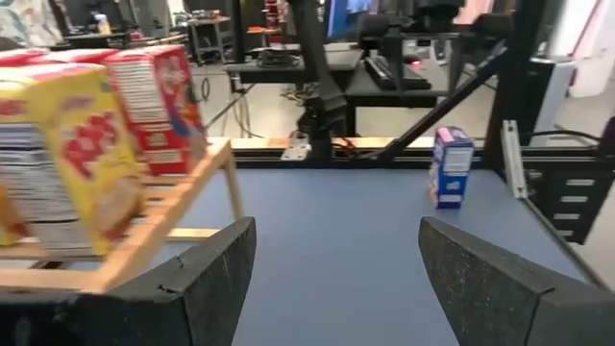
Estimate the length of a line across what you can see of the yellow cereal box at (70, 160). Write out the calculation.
True size: about 12.9 cm
Edge pixels: (67, 63), (73, 254)
Apparent size = sqrt((73 - 67)^2 + (254 - 63)^2) = 191 px
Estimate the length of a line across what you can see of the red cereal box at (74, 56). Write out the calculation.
True size: about 6.6 cm
Edge pixels: (39, 56), (109, 56)
Apparent size = 109 - 39 = 70 px
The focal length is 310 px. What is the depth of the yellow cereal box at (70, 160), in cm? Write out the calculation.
Depth = focal length * true size / apparent size = 310 * 12.9 / 191 = 20.9 cm
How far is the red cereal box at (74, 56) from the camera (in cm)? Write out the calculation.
Depth = focal length * true size / apparent size = 310 * 6.6 / 70 = 29.2 cm
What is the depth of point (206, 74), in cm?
513.7
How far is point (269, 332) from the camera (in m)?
0.351
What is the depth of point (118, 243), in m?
0.234
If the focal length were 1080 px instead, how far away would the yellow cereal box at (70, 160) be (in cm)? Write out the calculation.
Depth = focal length * true size / apparent size = 1080 * 12.9 / 191 = 72.9 cm
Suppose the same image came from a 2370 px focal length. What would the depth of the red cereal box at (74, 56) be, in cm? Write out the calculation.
Depth = focal length * true size / apparent size = 2370 * 6.6 / 70 = 223.5 cm
